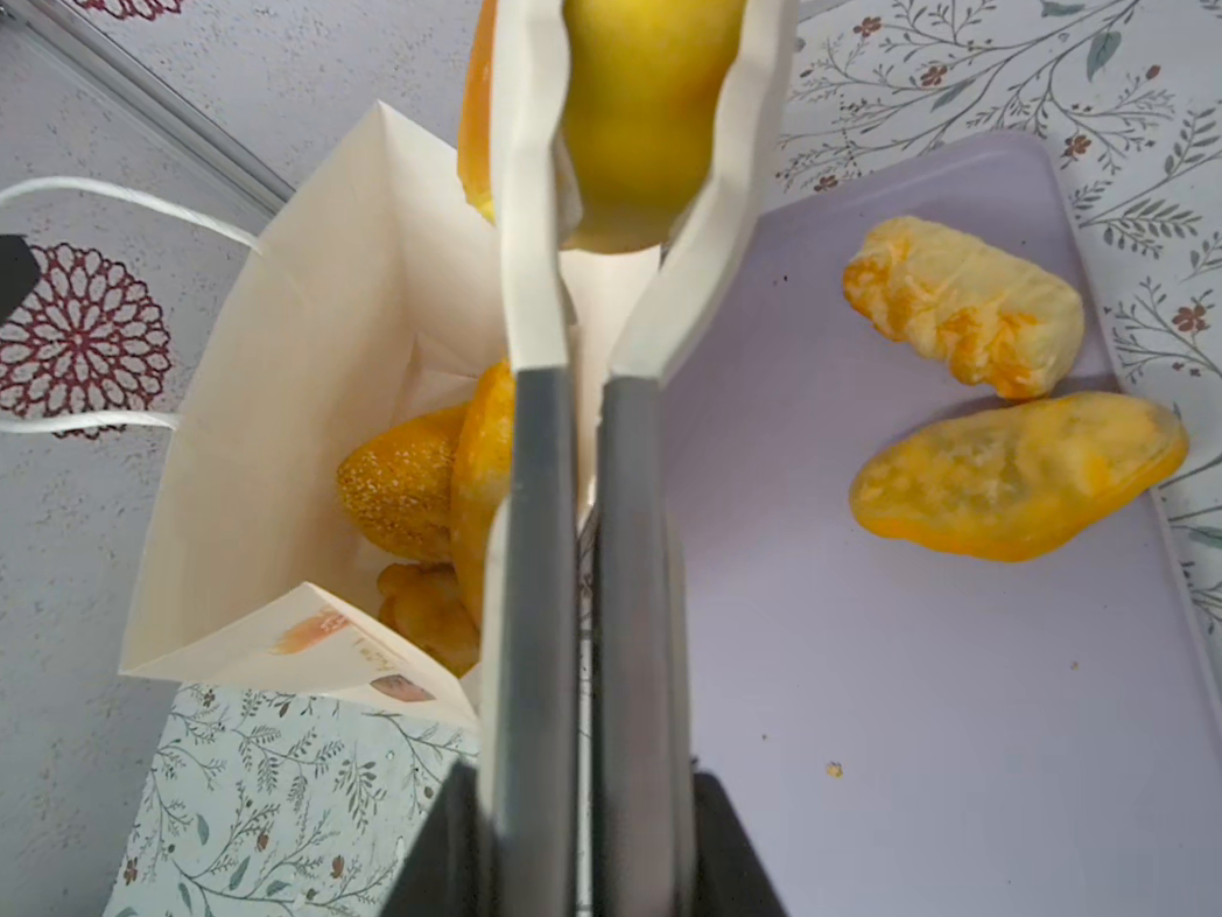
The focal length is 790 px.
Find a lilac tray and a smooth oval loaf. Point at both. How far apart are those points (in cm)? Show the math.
Lilac tray: at (1025, 854), depth: about 30.3 cm
Smooth oval loaf: at (994, 485), depth: about 32.9 cm
Gap across the image: about 13.0 cm
Depth gap = 32.9 - 30.3 = 2.6 cm
Total distance = sqrt(gap across the image^2 + depth gap^2) = sqrt(13.0^2 + 2.6^2) = 13.3 cm
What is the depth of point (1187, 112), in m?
0.396
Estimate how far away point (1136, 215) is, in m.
0.388
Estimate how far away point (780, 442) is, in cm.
44.1
